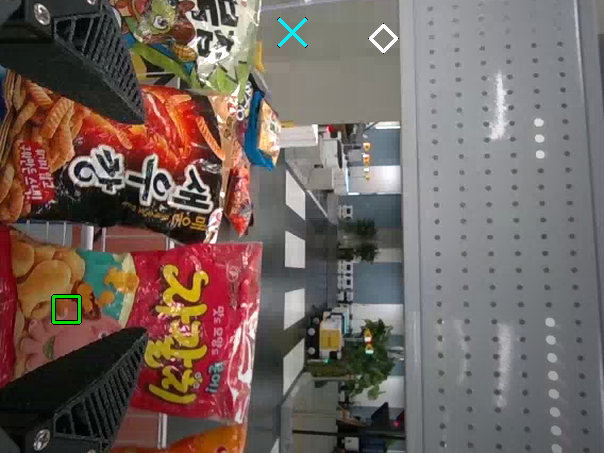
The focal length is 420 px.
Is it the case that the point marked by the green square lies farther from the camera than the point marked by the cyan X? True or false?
false
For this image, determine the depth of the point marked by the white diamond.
166.6 centimetres or so.
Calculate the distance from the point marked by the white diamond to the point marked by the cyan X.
About 37.4 centimetres apart.
